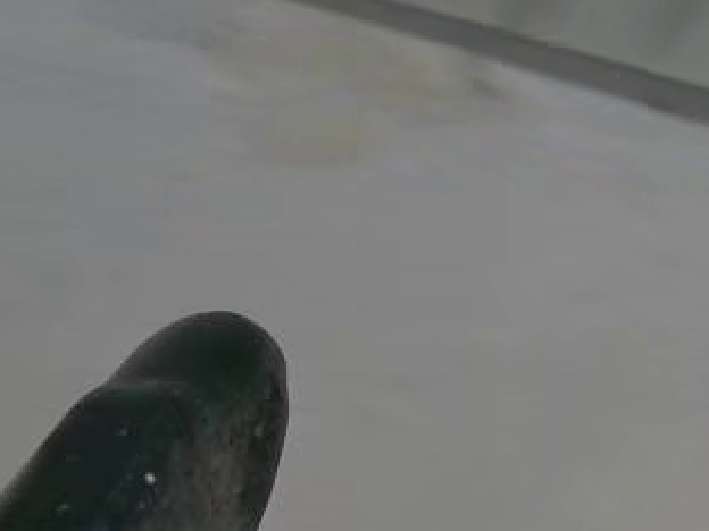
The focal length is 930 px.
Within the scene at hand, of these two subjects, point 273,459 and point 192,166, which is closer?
point 273,459

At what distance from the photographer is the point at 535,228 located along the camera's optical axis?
30.6cm

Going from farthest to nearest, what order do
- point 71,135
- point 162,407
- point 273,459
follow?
point 71,135
point 273,459
point 162,407

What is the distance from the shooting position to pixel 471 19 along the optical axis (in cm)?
26.4

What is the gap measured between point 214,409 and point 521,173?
227mm

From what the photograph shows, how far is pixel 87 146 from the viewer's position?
282 millimetres

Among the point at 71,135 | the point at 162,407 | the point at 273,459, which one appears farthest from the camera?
the point at 71,135

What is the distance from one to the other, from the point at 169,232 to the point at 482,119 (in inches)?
4.05

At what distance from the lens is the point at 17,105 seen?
0.898 feet

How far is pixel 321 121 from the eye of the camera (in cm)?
28.1

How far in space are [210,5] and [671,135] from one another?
0.146m

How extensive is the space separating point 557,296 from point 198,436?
259 mm

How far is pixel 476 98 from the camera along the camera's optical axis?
27.9 cm

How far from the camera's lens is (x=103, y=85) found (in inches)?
10.69

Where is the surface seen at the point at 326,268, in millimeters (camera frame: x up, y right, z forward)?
(-1, -8, 310)

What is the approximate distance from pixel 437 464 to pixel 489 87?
0.157 meters

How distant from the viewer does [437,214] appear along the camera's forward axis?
0.301 meters

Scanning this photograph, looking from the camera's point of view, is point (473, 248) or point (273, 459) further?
point (473, 248)

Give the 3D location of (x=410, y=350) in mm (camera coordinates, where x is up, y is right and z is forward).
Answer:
(-31, 20, 331)

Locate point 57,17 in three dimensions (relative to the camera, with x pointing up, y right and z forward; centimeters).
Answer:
(6.6, -7.7, 26.1)

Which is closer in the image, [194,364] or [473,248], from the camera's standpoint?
[194,364]

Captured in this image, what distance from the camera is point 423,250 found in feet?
1.012

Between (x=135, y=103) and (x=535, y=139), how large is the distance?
119mm
